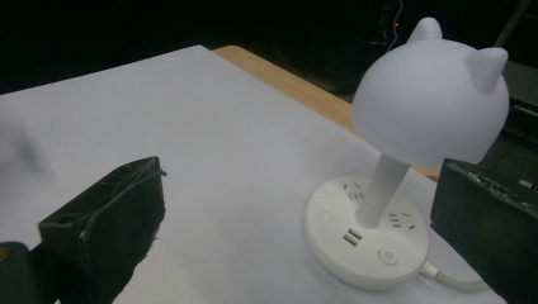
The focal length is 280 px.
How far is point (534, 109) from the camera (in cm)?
149.1
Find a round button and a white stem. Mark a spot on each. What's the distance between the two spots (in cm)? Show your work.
Round button: at (387, 255), depth ≈ 23.7 cm
White stem: at (391, 169), depth ≈ 20.9 cm
Difference in the image plane ≈ 7.7 cm
Depth difference = 23.7 − 20.9 = 2.8 cm
Straight-line distance = √(difference in the image plane² + depth difference²) = √(7.7² + 2.8²) = 8.2 cm
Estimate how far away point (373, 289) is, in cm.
23.2
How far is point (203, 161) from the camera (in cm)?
35.4
